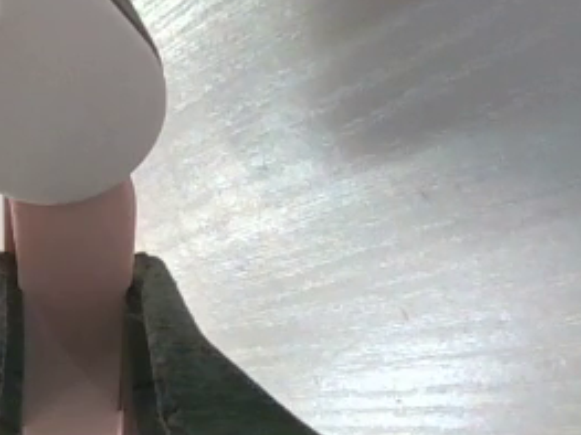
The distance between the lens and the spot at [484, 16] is 0.123 meters.
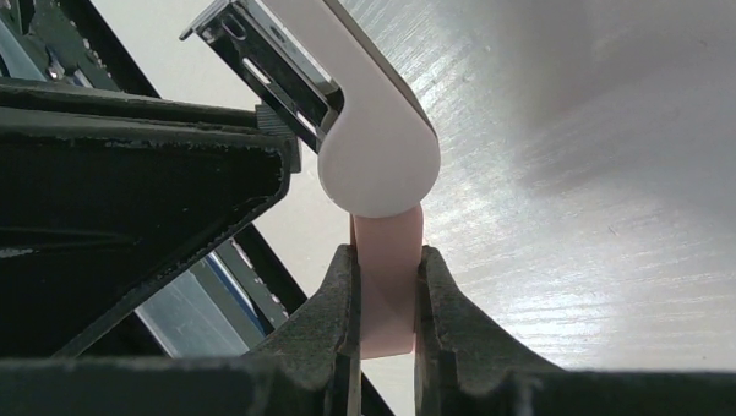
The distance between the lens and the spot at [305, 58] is 0.106 meters.
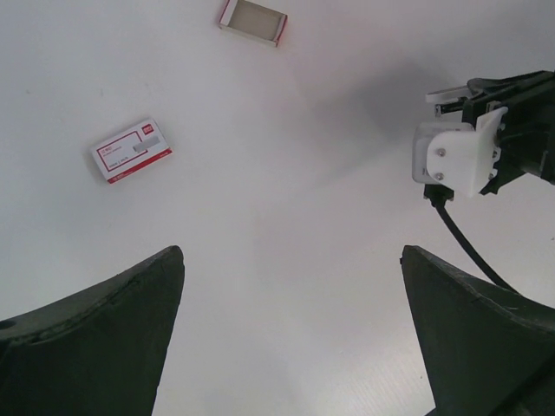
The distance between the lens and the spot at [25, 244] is 0.369 meters.
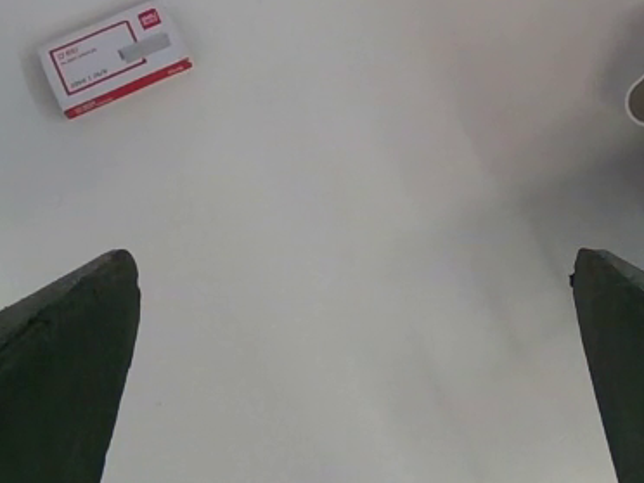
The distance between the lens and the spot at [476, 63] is 0.394 meters.
